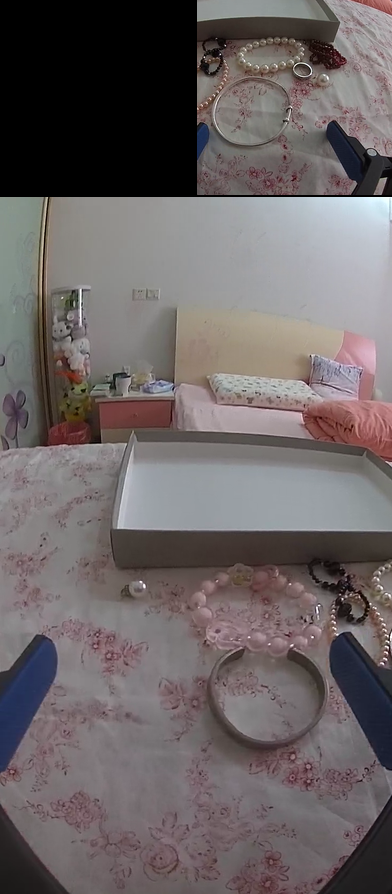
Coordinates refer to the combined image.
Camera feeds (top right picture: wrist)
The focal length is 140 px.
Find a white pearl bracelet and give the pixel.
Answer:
(268,66)

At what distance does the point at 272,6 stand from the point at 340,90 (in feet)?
0.672

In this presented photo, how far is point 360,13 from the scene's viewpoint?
295 mm

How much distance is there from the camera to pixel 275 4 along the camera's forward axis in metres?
0.238

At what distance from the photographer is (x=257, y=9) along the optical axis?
21.7 centimetres

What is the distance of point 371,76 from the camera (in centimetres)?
17.2

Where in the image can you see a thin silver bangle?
(287, 94)

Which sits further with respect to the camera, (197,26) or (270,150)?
(197,26)

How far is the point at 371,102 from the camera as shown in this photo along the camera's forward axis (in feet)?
0.491

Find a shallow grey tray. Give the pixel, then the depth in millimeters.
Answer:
(245, 31), 157 millimeters

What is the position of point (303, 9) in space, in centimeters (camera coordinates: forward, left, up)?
(24.0, -2.5, 17.1)

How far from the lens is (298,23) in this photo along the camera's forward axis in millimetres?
158

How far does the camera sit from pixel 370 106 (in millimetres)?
146

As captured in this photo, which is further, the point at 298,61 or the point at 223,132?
the point at 298,61

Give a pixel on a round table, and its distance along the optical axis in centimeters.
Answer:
(383,94), 15.9 centimeters

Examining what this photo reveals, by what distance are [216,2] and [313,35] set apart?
0.239 meters

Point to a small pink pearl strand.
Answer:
(204, 102)

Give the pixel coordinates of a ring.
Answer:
[302, 70]

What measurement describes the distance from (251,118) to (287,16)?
186 mm

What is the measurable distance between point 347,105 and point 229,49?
0.153 meters

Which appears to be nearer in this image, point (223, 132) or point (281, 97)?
point (223, 132)

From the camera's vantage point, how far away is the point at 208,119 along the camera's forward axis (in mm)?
110

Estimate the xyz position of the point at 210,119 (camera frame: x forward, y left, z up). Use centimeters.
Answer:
(11.0, 7.5, -2.2)
